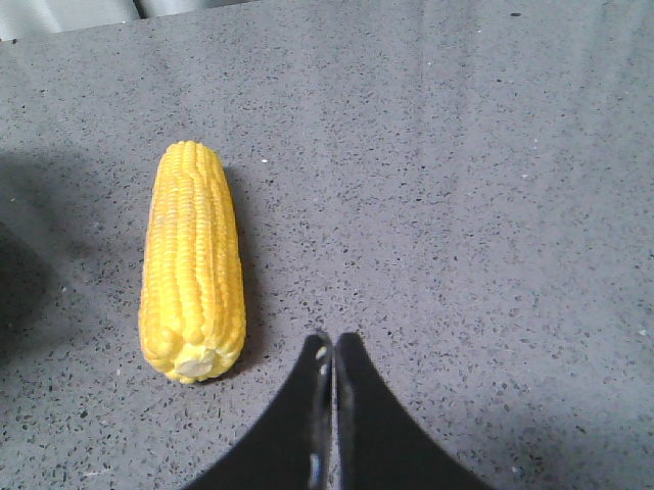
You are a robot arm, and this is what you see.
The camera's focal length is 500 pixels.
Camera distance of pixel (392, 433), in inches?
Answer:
3.0 in
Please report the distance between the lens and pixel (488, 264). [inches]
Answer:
11.2 in
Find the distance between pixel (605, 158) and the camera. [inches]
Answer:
13.0 in
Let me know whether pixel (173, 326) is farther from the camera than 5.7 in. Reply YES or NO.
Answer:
YES
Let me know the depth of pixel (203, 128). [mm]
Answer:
397 mm
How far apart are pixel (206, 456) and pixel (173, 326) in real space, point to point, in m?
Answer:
0.064 m
